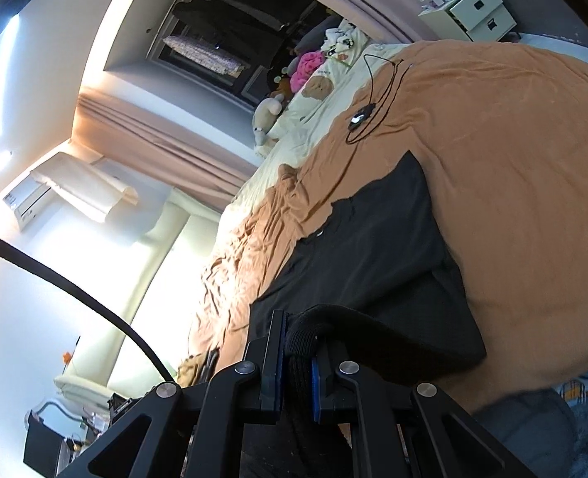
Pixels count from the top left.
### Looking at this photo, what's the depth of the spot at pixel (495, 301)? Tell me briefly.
Somewhere near 17.4cm.

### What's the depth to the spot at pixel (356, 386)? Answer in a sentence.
The camera is 6.4cm from the spot at pixel (356, 386).

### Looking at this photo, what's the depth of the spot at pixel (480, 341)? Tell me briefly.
Roughly 16.4cm.

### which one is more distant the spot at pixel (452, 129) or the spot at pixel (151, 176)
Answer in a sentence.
The spot at pixel (151, 176) sits farther back.

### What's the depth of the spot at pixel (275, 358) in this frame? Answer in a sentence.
I'd estimate 7.9cm.

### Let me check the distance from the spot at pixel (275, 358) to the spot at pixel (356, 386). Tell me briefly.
Just about 2.9cm.

